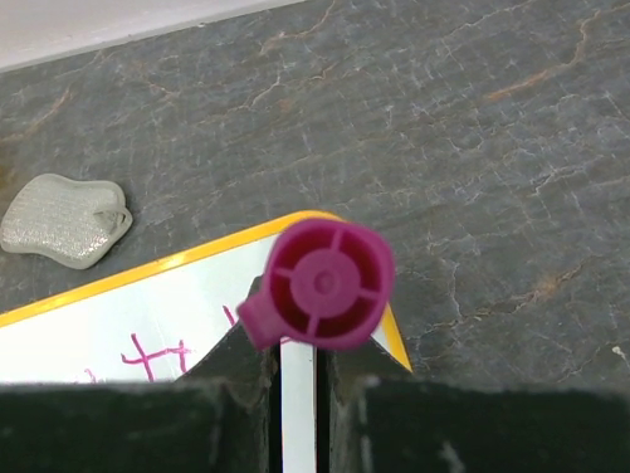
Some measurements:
Could you tell me the width of the magenta marker @ (322, 297)? Report lengths in inches.

0.7 in

Tell me how far into the scene the magenta marker @ (322, 297) sits, measured from the camera.
A. 11.3 in B. 2.8 in C. 4.4 in D. 7.1 in

B.

